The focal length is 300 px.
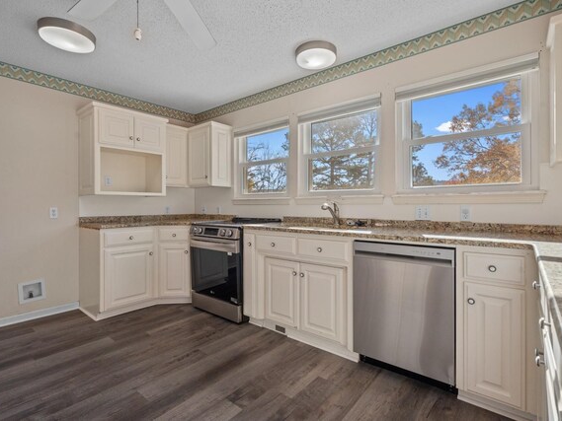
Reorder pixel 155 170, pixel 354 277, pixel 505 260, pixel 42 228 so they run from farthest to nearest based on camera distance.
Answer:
1. pixel 155 170
2. pixel 42 228
3. pixel 354 277
4. pixel 505 260

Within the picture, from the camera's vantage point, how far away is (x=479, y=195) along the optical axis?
208 centimetres

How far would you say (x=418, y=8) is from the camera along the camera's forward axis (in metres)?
2.02

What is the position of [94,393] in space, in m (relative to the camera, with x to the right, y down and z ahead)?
(-1.12, 1.10, 1.79)

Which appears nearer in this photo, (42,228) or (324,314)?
(324,314)

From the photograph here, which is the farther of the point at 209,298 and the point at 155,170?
the point at 155,170

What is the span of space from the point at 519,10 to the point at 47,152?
13.9 feet

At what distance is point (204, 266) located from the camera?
316cm

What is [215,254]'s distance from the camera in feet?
9.92

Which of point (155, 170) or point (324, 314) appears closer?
point (324, 314)

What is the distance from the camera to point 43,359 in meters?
2.19

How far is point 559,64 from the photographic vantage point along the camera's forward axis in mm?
1568

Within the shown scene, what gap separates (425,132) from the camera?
2.45 meters

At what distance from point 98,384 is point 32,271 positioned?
1827 mm

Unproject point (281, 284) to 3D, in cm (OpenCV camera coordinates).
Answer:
(1, 64, 255)

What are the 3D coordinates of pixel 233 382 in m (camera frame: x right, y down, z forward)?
(-0.30, 1.10, 1.90)

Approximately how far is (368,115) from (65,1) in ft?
7.95

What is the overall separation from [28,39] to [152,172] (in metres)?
1.67

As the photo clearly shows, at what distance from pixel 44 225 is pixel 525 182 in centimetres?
426

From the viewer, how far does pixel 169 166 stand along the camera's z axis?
3.85m

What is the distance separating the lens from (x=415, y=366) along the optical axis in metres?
1.81

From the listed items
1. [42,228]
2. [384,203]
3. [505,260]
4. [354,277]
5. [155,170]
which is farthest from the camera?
[155,170]

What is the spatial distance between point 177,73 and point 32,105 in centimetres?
148
